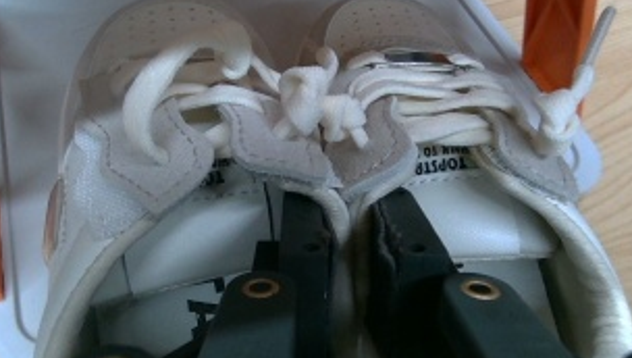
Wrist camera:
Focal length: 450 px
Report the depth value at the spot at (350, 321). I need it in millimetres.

90 millimetres or so.

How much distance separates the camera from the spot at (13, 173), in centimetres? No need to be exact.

Depth: 17 centimetres.

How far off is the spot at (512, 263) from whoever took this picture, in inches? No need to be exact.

4 inches, roughly.

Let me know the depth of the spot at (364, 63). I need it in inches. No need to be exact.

Looks like 5 inches.

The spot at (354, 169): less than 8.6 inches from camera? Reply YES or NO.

YES

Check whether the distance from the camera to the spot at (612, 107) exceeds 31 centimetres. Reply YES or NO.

NO

